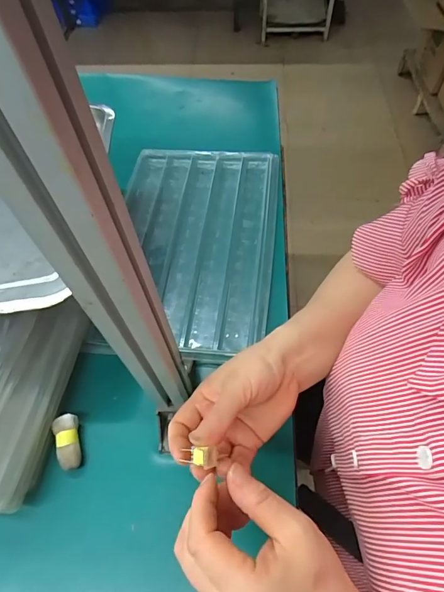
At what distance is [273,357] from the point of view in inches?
11.96

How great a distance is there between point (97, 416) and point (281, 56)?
232.3cm

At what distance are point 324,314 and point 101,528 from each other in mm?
281

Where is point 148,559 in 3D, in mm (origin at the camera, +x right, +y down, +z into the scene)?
(-64, 228, 330)

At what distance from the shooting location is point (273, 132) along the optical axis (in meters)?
0.724

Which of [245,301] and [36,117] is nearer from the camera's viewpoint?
[36,117]

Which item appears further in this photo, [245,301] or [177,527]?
[245,301]

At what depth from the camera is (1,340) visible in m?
0.339

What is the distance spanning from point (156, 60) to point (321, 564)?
8.168 feet

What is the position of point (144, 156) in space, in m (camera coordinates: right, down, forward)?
(-0.117, -0.213, 0.578)

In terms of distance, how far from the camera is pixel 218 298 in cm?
45.3

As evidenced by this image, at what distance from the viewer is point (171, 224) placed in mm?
511

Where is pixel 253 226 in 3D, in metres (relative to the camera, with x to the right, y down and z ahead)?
(0.041, -0.091, 0.501)

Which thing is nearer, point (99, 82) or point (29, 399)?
point (29, 399)

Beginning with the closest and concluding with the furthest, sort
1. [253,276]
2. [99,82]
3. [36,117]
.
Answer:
[36,117] < [253,276] < [99,82]

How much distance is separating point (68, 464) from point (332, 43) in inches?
100.33

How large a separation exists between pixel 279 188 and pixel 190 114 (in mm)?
260

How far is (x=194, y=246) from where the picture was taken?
48.7 centimetres

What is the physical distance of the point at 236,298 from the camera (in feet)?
1.472

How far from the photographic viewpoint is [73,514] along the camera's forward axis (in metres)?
0.353

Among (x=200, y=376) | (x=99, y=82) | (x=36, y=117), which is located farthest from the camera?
(x=99, y=82)

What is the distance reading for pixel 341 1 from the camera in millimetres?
2162
